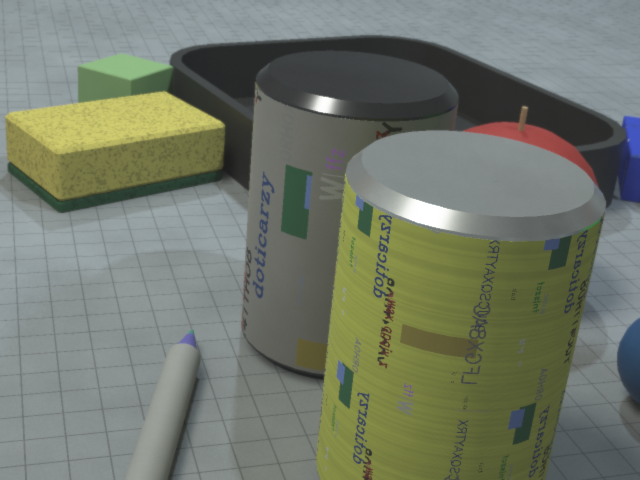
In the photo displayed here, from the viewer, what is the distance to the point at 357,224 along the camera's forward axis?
0.28 m

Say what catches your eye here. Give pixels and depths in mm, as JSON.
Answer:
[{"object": "sponge", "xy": [113, 149], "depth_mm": 501}]

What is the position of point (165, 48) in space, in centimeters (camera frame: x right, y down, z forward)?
(-12.1, -15.1, 79.2)

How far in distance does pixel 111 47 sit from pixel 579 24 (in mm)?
483

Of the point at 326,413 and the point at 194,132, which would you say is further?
the point at 194,132

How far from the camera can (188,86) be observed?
59.2cm

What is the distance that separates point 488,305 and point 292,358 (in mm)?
129

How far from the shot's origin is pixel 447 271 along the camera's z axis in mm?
261

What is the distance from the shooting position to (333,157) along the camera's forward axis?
0.34 meters

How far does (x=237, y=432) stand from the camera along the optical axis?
34.7cm

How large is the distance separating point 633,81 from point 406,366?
617 millimetres

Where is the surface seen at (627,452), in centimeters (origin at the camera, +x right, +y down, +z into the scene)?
(10.9, 7.5, 35.6)

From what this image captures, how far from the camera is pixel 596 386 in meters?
0.39

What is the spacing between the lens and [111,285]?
1.427ft

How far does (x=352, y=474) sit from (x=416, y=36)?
65.5 centimetres

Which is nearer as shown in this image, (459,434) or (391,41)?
(459,434)

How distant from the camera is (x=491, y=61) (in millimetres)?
843

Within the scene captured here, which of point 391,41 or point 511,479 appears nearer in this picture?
point 511,479
